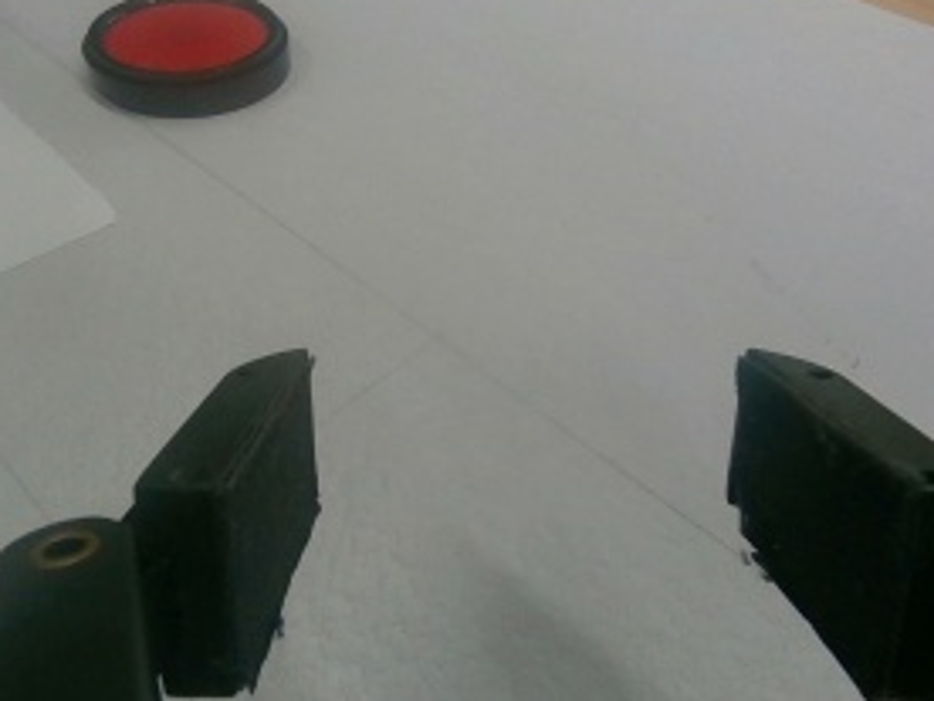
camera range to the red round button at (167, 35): 10 inches
